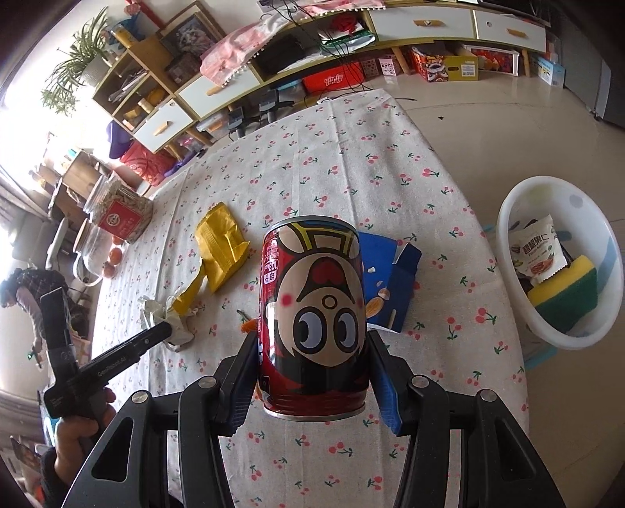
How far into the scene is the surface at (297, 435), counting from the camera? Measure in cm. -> That's 16.8cm.
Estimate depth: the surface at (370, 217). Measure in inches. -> Around 8.4in.
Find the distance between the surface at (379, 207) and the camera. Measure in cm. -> Close to 21.5cm.
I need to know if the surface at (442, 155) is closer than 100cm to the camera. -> yes
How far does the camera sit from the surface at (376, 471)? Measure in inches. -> The surface at (376, 471) sits about 5.2in away.
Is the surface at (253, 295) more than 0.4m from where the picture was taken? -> no
